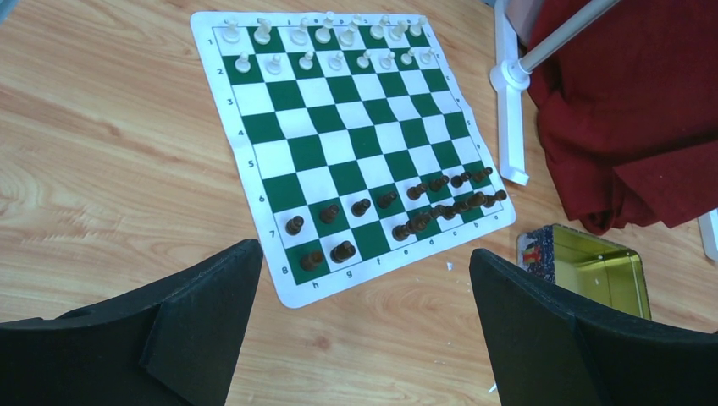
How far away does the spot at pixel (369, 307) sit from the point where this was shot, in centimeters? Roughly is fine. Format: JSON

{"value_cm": 37}

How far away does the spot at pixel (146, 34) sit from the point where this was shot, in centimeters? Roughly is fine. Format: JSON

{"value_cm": 37}

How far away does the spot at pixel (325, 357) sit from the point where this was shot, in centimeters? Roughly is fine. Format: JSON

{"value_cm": 34}

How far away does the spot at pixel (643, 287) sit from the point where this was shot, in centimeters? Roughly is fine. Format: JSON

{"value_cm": 48}

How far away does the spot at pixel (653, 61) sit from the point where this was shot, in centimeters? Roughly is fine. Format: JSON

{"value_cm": 43}

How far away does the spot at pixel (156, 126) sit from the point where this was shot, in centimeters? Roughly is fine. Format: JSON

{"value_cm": 34}

